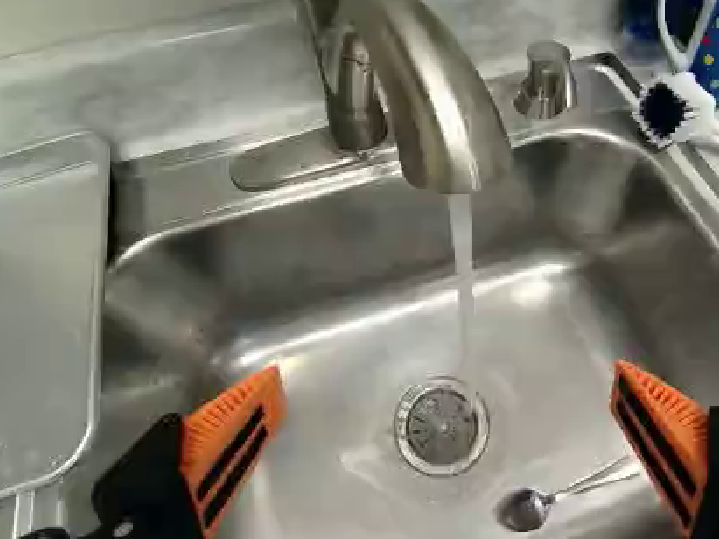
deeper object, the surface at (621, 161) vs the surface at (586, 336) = surface at (586, 336)
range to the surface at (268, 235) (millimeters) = 445
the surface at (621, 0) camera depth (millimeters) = 419
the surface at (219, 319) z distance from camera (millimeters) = 513
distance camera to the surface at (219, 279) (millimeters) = 475
